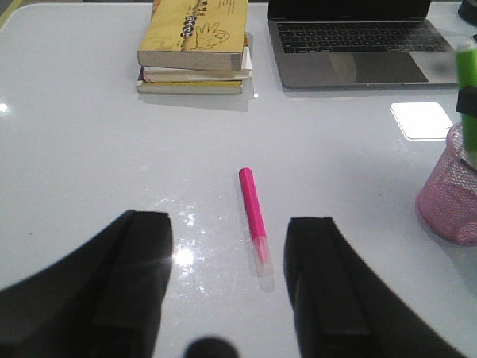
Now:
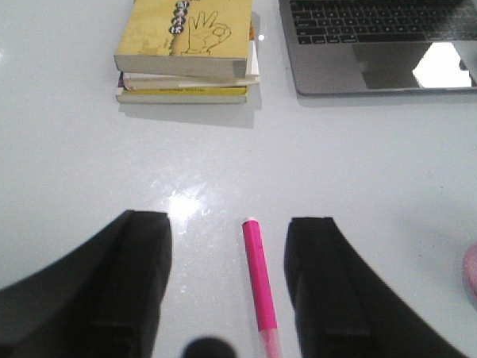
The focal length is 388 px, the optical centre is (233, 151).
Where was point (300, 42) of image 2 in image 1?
[285, 52]
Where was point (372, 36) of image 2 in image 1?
[344, 47]
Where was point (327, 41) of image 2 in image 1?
[307, 51]
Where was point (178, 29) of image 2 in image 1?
[187, 34]
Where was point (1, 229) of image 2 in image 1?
[43, 177]
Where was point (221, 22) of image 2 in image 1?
[221, 29]
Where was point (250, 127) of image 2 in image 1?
[245, 110]
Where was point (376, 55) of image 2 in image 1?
[347, 60]
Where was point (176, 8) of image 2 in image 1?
[186, 20]
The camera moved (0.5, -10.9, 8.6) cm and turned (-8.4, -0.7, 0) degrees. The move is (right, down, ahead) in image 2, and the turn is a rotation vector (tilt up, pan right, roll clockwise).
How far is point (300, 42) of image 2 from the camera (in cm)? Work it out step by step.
Match in image 1: (285, 52)
Lens distortion: small
With the camera's turn undone = (285, 52) rotated by (8.4, 0.7, 0) degrees = (293, -12)
Disparity in y = -12 - 42 = -54 px
Pixels from centre = -12 - 151 = -163 px
Depth = (focal length * move down - pixels from centre * move ahead) / disparity = (388 * (-10.9) - (-163) * 8.6) / (-54) = (-4229.2 - (-1401.8)) / (-54) = -2827.4 / (-54) = 52.4 cm
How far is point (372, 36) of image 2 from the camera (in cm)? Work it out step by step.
Match in image 1: (344, 47)
Lens distortion: small
With the camera's turn undone = (344, 47) rotated by (8.4, 0.7, 0) degrees = (355, -17)
Disparity in y = -17 - 36 = -53 px
Pixels from centre = -17 - 151 = -168 px
Depth = (focal length * move down - pixels from centre * move ahead) / disparity = (388 * (-10.9) - (-168) * 8.6) / (-53) = (-4229.2 - (-1444.8)) / (-53) = -2784.4 / (-53) = 52.5 cm
